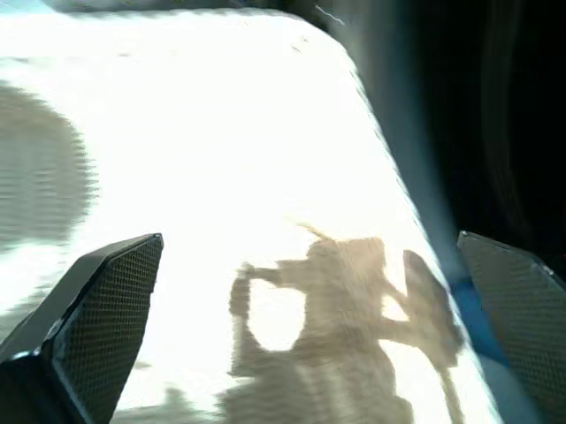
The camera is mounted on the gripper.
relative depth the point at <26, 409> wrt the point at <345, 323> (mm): -138
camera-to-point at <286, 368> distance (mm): 186
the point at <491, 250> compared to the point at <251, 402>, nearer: point at <491, 250>
